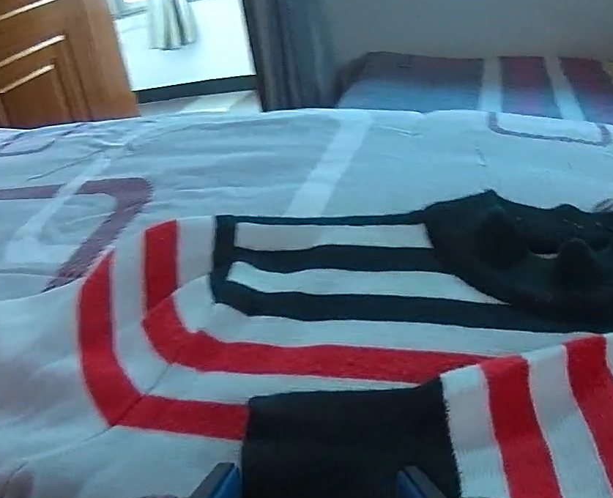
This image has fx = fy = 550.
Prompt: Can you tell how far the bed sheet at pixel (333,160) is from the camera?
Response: About 42.0 centimetres.

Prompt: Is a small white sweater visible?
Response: Yes

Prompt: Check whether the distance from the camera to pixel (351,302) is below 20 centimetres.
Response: No

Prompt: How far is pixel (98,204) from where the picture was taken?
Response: 42.8 centimetres or so.

